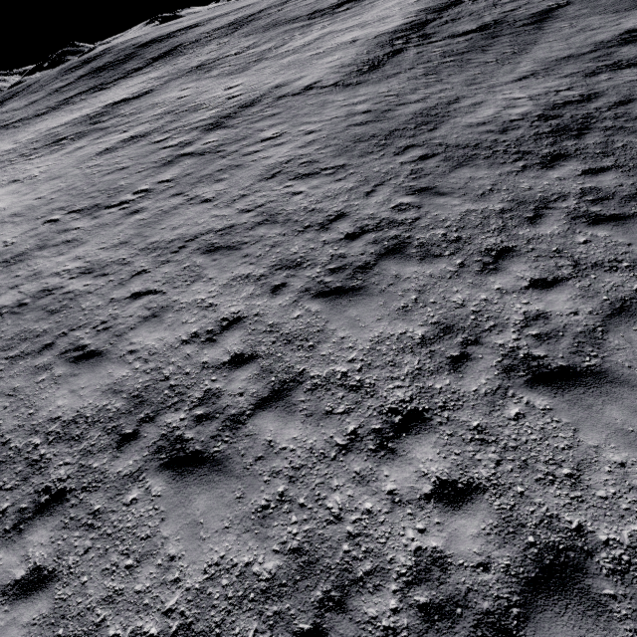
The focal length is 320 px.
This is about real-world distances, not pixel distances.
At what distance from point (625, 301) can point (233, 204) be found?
400 inches

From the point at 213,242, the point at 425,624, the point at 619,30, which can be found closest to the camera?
the point at 425,624

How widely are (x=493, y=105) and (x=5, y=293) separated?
17.1 meters

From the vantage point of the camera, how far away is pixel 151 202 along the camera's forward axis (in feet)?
40.7

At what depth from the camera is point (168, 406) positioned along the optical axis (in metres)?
5.84

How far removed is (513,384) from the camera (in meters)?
4.77

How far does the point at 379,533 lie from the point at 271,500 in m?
1.51

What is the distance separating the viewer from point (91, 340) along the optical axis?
7531 millimetres

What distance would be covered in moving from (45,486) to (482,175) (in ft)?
37.7

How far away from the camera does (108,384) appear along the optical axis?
6.48m

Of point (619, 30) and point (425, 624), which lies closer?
point (425, 624)

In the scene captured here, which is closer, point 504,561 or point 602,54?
point 504,561

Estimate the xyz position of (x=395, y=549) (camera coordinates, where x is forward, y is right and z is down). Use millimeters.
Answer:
(3812, 923, 2770)

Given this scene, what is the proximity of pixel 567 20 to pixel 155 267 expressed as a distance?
2111cm

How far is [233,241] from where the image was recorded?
9.08 meters

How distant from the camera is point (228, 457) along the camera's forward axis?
499 cm

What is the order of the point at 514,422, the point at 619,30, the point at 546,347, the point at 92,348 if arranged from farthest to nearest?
the point at 619,30 > the point at 92,348 > the point at 546,347 > the point at 514,422

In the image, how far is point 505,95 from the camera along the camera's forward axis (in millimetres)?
11398

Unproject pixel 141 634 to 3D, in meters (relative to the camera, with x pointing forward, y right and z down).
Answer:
(3.81, -2.11, 3.78)

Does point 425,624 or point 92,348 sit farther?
point 92,348

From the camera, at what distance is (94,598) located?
163 inches

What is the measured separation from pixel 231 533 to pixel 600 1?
25067mm

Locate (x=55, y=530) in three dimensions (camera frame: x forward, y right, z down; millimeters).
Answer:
(4820, -3984, 3201)
